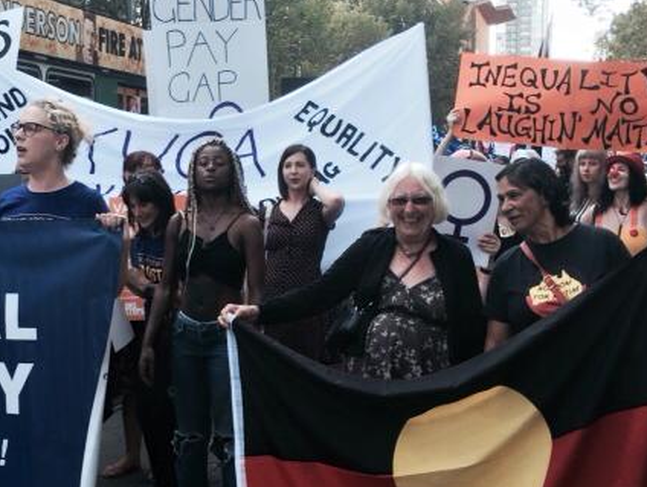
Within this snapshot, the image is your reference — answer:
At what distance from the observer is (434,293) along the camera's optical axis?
408 cm

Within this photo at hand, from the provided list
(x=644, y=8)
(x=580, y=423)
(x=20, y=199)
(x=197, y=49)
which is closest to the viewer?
(x=580, y=423)

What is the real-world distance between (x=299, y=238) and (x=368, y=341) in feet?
5.75

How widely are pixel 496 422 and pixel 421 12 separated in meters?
53.2

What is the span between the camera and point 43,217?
4.45m

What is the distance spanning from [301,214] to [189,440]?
1.53 meters

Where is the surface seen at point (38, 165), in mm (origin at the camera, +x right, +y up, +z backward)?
(-1170, 321, -4537)

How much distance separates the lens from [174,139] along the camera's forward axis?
7124 millimetres

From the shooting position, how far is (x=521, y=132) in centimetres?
769

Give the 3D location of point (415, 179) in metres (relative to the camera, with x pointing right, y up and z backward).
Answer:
(0.34, 0.24, -4.16)

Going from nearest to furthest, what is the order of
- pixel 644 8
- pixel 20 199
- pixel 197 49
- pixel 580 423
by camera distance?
pixel 580 423
pixel 20 199
pixel 197 49
pixel 644 8

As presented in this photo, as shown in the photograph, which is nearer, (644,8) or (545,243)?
(545,243)

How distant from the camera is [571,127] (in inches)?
304

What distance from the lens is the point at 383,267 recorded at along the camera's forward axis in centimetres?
415

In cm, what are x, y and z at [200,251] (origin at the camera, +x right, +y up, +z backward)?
(-53, -3, -481)

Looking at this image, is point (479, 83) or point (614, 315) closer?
point (614, 315)

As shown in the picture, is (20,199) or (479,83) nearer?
(20,199)

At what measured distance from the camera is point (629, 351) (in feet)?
12.1

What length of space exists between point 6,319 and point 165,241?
3.62 feet

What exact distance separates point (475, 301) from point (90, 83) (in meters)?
9.31

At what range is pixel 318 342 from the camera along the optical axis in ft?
18.8

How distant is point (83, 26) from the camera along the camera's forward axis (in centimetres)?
1246

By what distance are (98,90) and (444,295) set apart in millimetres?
9406
